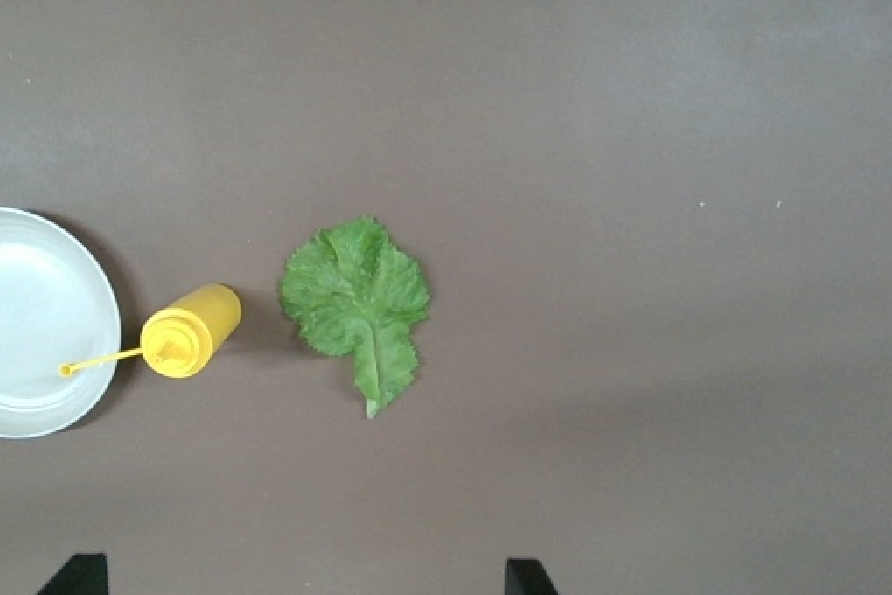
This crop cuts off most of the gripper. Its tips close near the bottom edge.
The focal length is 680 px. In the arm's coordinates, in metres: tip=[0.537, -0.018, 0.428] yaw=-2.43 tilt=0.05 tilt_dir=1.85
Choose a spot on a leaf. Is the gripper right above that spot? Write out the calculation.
Leaf: at (355, 294)
Going straight down, the gripper lands at: (349, 323)
Offset right in the picture ≈ 0.006 m
Offset up in the picture ≈ 0.024 m
Picture right, in the arm's axes = (cos(yaw), sin(yaw)) = (cos(-2.43), sin(-2.43)) = (-0.757, -0.653)
Picture up, in the arm's axes = (-sin(yaw), cos(yaw)) = (0.653, -0.757)
Move = offset right * picture right + offset up * picture up = 0.006 * (-0.757, -0.653) + 0.024 * (0.653, -0.757) = (0.011, -0.022) m
New position = tip + move = (0.537, -0.018) + (0.011, -0.022) = (0.548, -0.040) m
Distance to move = sqrt(0.011^2 + (-0.022)^2) = 0.025 m
Lined up (within 0.02 m)? 0.025 >= 0.02, so no
